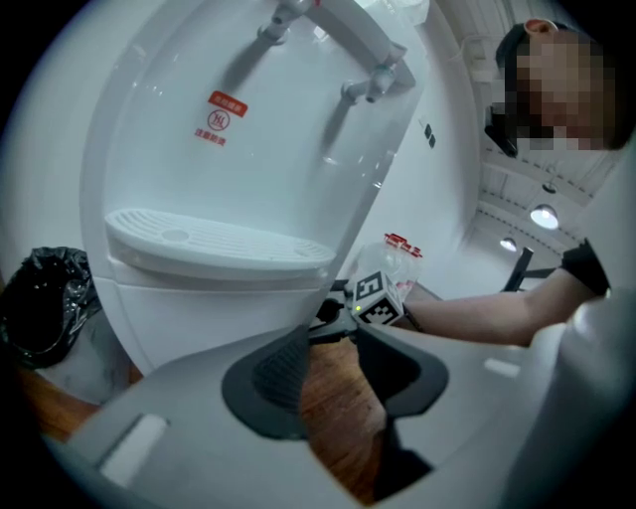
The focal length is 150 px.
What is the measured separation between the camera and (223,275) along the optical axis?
0.114 meters

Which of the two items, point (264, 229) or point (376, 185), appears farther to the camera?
point (376, 185)

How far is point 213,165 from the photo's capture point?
10.0 cm

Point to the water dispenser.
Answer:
(219, 149)

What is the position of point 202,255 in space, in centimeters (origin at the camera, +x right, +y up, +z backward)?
(-8.1, -0.1, -8.5)

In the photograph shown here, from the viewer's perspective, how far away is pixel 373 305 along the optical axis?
20.8 cm

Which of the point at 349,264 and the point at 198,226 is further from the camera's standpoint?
the point at 349,264

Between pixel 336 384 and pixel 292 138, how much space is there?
64.3 cm

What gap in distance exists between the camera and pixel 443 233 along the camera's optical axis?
6.286ft

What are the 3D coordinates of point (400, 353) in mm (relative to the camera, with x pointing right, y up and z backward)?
(40, -51, -63)

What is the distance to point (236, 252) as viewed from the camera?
0.102 m

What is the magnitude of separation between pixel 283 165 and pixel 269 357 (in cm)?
16.0

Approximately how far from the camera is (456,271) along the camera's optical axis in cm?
321.2

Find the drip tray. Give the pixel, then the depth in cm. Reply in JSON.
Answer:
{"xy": [215, 245], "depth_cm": 9.6}

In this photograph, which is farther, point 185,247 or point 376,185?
point 376,185

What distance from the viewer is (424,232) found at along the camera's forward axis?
4.727 feet

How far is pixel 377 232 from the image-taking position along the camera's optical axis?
95.8cm

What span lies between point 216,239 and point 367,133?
0.688ft

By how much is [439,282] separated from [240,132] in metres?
3.927
